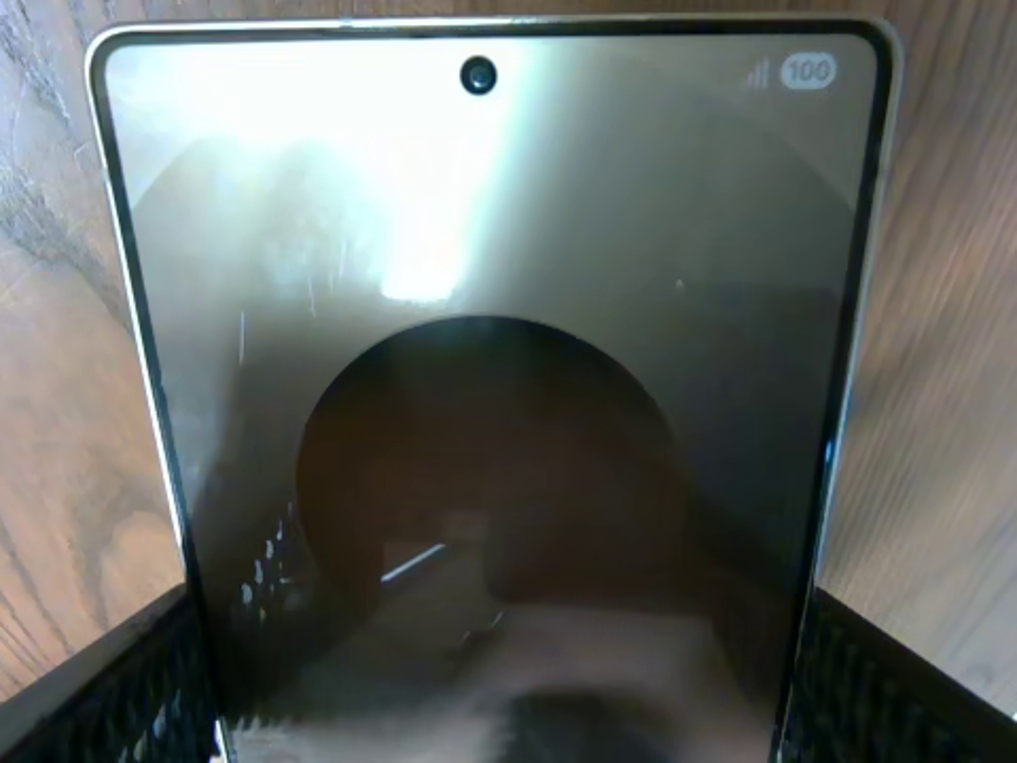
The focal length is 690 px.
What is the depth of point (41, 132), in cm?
16.5
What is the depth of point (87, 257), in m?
0.185
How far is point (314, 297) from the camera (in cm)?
7.6
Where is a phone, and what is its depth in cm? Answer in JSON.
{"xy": [496, 229], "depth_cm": 7.4}
